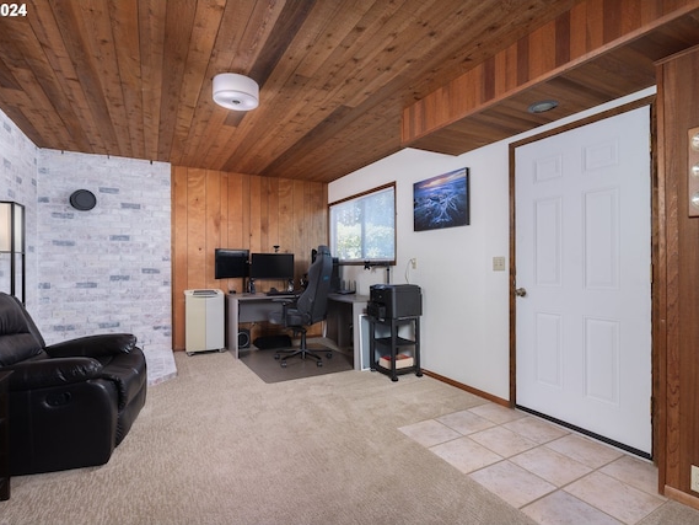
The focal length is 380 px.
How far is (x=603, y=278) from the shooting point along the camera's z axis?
7.84 feet

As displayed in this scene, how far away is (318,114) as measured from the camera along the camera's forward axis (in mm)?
3301

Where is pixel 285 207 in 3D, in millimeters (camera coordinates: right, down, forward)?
(-946, -828, 5783)

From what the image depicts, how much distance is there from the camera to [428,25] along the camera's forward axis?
79.6 inches

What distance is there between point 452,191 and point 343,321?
8.24 ft

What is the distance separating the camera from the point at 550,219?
2705mm

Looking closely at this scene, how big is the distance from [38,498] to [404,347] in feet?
9.92

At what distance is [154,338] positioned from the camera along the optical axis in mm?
4915

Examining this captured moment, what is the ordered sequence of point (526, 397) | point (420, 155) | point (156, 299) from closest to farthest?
point (526, 397)
point (420, 155)
point (156, 299)

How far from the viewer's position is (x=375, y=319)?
3984 millimetres

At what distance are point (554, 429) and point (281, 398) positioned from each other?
211cm

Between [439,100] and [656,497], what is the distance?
264 centimetres

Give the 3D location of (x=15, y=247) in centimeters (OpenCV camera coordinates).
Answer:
(-254, -11, 303)

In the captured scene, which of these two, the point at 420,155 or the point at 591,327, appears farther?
the point at 420,155

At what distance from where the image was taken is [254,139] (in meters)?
3.98

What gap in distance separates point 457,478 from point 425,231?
244 centimetres

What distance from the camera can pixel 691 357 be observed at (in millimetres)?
1721

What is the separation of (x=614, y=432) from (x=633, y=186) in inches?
59.6

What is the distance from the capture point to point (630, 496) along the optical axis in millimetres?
1845

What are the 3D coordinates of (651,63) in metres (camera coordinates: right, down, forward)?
(1.51, -1.00, 1.85)

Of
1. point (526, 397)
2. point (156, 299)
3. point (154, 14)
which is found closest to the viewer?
point (154, 14)

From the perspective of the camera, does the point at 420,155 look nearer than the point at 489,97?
No

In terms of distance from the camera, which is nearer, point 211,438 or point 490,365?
point 211,438
